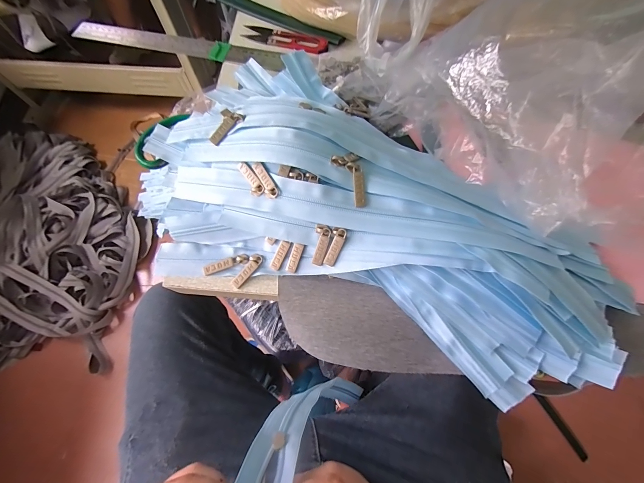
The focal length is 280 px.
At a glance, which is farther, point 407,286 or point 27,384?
point 27,384

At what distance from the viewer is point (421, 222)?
0.785ft

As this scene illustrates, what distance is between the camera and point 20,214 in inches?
37.88

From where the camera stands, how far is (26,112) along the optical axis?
115.5cm

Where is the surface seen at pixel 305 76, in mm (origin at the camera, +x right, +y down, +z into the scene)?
(-19, -188, 323)

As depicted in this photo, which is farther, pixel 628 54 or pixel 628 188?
pixel 628 188

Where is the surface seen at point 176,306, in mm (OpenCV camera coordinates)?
(-243, 108, 473)

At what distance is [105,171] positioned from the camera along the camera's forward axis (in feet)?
3.648

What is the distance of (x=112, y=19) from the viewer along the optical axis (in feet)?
3.704

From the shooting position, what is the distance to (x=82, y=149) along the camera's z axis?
1.096 m

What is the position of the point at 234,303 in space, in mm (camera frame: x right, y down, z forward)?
(-284, 202, 921)

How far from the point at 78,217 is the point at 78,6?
77.1 cm

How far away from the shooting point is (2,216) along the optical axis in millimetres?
981

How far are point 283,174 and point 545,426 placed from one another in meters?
1.088

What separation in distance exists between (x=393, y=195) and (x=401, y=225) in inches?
1.06

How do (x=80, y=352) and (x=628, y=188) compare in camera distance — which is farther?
(x=80, y=352)

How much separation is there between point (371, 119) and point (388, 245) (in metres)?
0.155

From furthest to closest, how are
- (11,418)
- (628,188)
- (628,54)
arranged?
(11,418) > (628,188) > (628,54)

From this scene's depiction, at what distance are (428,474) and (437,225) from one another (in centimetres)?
32.8

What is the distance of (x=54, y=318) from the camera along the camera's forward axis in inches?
36.28

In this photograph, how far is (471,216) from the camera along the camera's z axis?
245 millimetres

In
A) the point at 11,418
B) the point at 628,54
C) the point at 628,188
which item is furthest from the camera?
the point at 11,418

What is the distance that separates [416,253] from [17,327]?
4.187 feet
